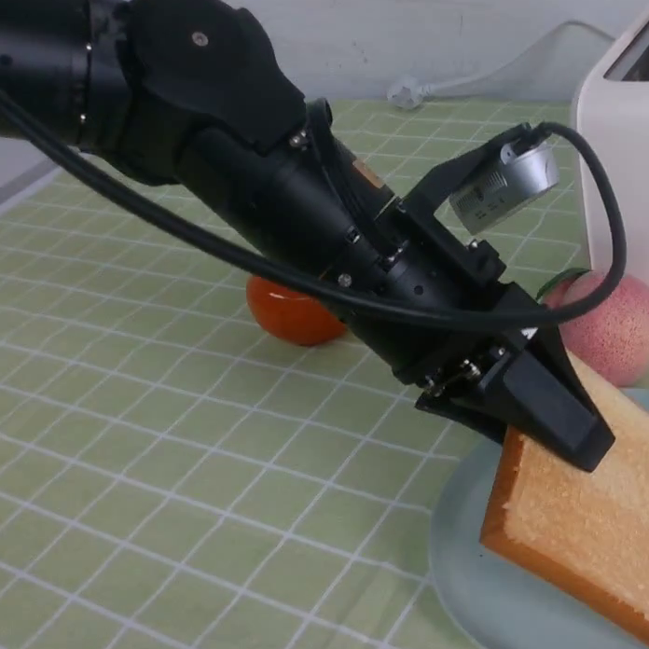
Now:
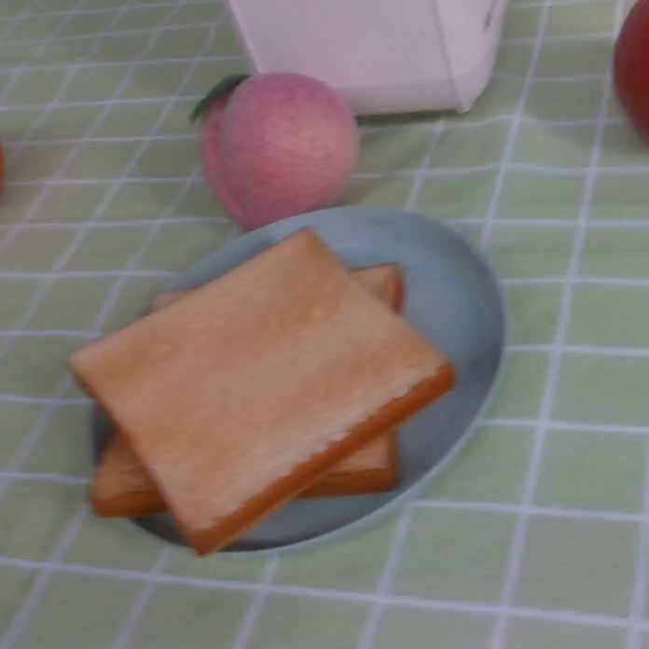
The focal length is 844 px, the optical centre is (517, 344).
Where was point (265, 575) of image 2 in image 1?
out of view
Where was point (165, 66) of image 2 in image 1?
[503, 240]
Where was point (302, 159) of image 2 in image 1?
[625, 347]
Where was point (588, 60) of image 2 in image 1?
out of view
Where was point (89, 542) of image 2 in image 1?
[404, 628]
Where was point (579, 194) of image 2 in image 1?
out of view
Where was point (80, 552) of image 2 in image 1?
[396, 635]
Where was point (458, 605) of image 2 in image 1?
out of view
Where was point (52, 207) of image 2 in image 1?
hidden
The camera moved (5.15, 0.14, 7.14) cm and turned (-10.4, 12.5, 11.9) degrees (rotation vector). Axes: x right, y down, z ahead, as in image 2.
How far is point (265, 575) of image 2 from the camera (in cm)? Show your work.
In image 1: out of view, so can't triangulate
Depth ≈ 33.2 cm
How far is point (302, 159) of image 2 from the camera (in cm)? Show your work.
In image 1: (625, 347)
Lens distortion: small
With the camera's turn undone = (625, 347) rotated by (10.4, -12.5, -11.9) degrees = (423, 189)
Shift in x = 423 - 302 = 121 px
Pixels from centre = 423 - 517 = -94 px
Depth = (focal length · move right - pixels from centre · move ahead) / shift = (844 · 5.15 - (-94) · 7.14) / 121 = (4346.6 - (-671.16)) / 121 = 5017.76 / 121 = 41.5 cm
